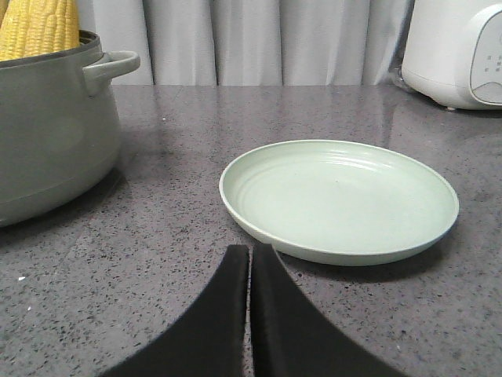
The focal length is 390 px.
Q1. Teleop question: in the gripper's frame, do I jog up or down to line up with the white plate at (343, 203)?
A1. down

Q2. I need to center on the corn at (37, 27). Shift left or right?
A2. left

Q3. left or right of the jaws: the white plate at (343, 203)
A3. right

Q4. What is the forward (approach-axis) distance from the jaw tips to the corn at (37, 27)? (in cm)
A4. 28.6

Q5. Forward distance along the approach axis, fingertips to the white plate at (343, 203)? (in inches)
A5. 8.5

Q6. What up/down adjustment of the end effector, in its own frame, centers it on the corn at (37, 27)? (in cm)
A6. up by 7.0

